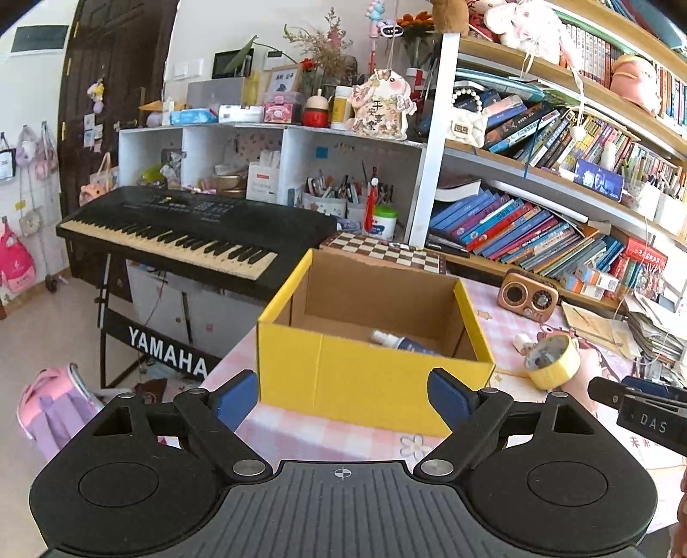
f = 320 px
| farther from viewpoint the spot at 521,118 vs the spot at 241,193 | spot at 241,193 |
| point-to-point distance the spot at 241,193–the spot at 521,118 (m) | 0.893 |
| the spot at 151,120 depth value (m) | 0.953 |
| the spot at 396,412–the spot at 151,120 distance (m) | 1.312 |
| the spot at 121,206 depth from viewpoint (m) | 0.832 |
| the spot at 396,412 observed depth (m) | 0.328 |
